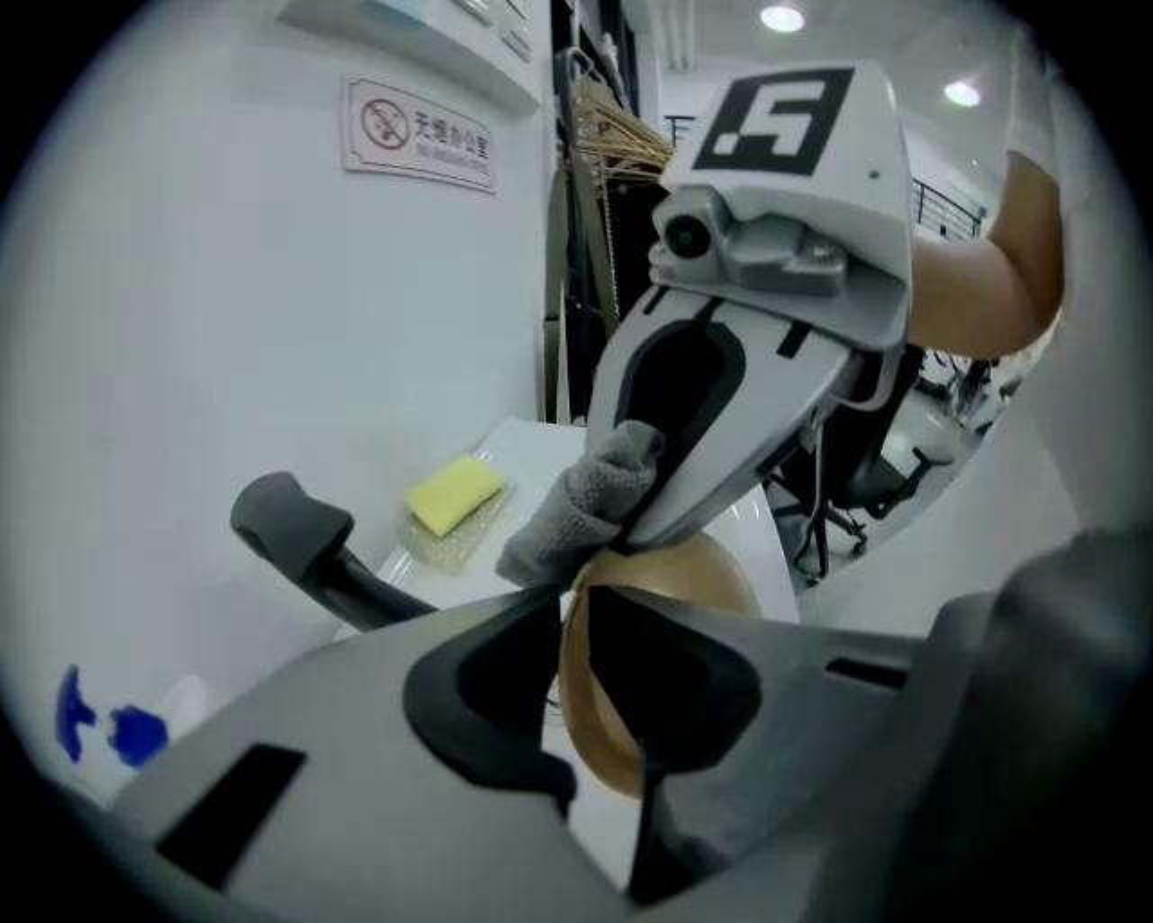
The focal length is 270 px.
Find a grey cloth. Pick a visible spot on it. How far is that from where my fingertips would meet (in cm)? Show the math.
Where the fingertips would meet: at (589, 581), depth ≈ 11.0 cm
Grey cloth: at (582, 514), depth ≈ 9.9 cm
Forward = object depth − fingertip depth = 9.9 − 11.0 = -1.1 cm
Right of the fingertips ≈ -0.4 cm
Down from the fingertips ≈ -3.2 cm
Distance = √(forward² + right² + down²) = √((-1.1)² + (-0.4)² + (-3.2)²) = 3.4 cm
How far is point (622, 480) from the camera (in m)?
0.100
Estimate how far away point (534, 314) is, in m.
0.496
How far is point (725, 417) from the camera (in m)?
0.093
